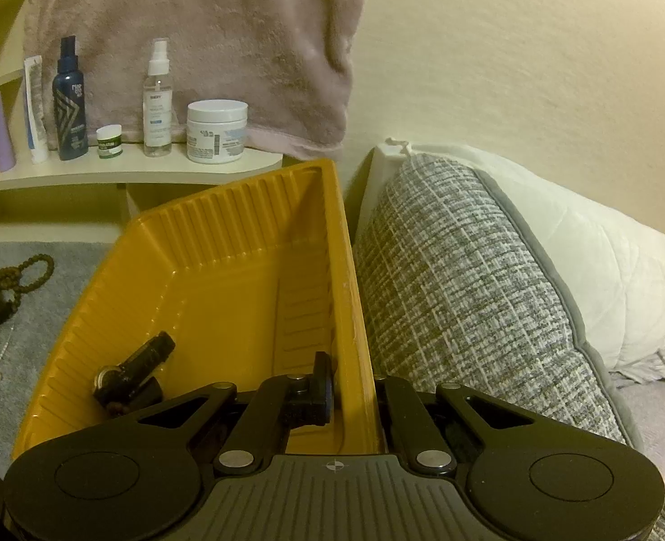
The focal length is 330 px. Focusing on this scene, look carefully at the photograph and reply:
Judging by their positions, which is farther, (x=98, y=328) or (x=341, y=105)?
(x=341, y=105)

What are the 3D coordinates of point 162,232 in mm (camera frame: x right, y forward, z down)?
(-162, 291, -37)

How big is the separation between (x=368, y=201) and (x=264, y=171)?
16.4 cm

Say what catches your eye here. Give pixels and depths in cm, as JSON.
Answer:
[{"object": "yellow tray", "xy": [245, 222], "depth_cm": 29.2}, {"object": "grey woven pillow", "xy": [461, 294], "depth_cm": 19.9}]

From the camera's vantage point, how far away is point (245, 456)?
0.177 feet

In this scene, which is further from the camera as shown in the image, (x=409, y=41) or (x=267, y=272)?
(x=409, y=41)

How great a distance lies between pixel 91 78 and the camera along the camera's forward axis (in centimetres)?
26.3

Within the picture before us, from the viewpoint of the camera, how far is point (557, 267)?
0.31 m

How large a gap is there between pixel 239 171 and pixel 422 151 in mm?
203

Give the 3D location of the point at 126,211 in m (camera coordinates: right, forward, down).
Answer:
(-0.217, 0.302, -0.064)

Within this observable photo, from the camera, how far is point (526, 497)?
3.9 centimetres

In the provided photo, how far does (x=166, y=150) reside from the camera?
30.7 centimetres

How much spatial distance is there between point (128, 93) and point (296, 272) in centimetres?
28.4

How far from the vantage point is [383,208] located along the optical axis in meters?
0.29

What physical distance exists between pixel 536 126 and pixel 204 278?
0.49 metres

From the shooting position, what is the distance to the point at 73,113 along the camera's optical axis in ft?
0.84

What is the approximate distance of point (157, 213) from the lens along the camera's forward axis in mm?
284

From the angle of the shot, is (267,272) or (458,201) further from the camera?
(267,272)
